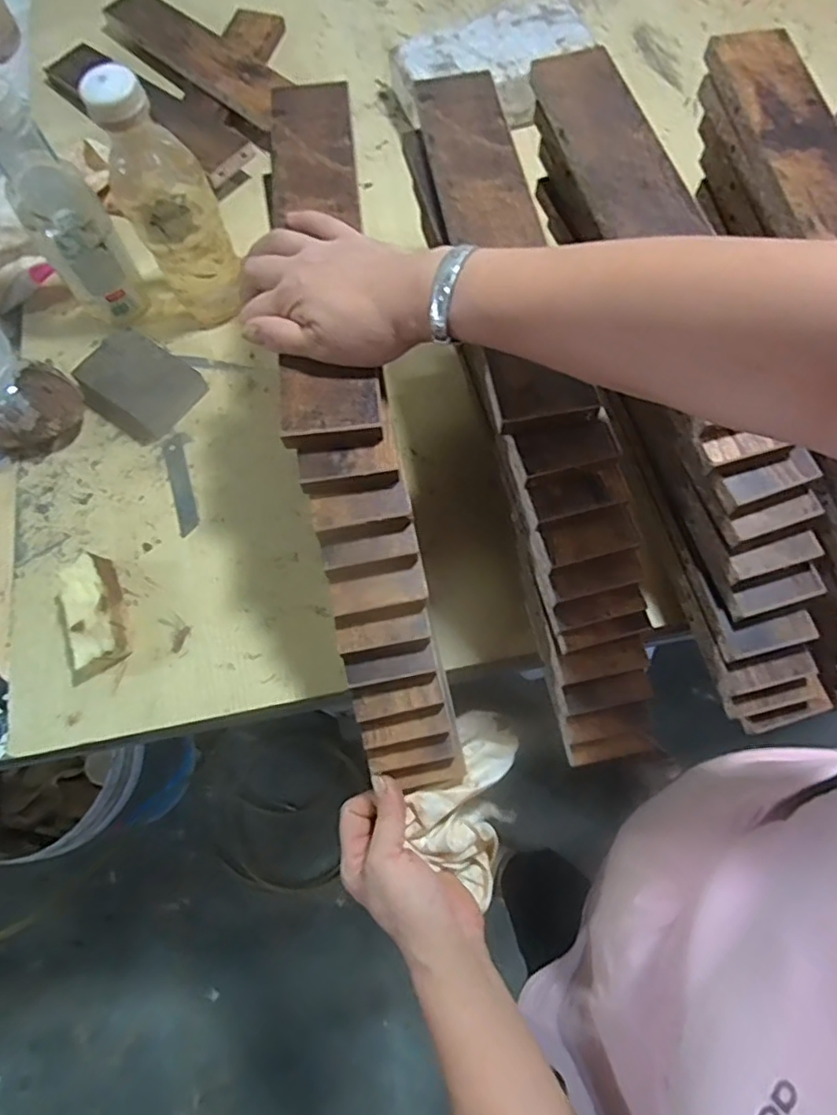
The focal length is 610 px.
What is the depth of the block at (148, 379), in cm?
56.1
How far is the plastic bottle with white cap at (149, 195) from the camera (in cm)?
51.1
